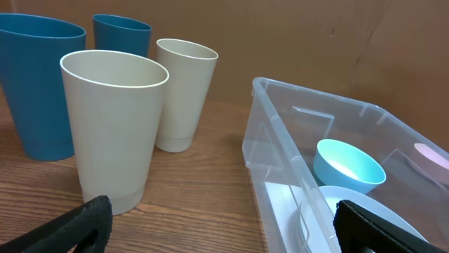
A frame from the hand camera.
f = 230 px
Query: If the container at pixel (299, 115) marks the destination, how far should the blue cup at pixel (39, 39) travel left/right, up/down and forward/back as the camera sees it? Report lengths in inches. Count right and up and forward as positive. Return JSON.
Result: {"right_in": 12.8, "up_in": -2.5, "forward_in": 8.6}
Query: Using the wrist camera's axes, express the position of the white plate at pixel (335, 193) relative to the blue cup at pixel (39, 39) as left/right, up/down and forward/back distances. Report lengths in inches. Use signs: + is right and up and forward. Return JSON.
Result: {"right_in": 13.7, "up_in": -7.4, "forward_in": 4.8}
